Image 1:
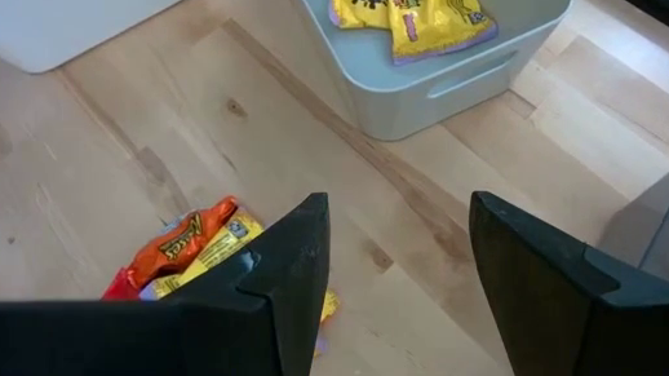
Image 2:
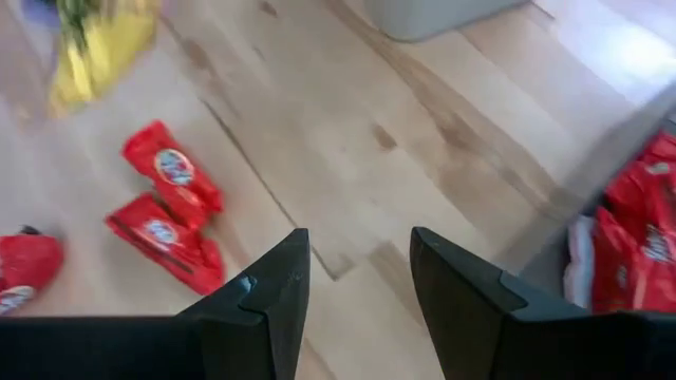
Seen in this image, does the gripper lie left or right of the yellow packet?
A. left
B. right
B
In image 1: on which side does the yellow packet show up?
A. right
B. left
A
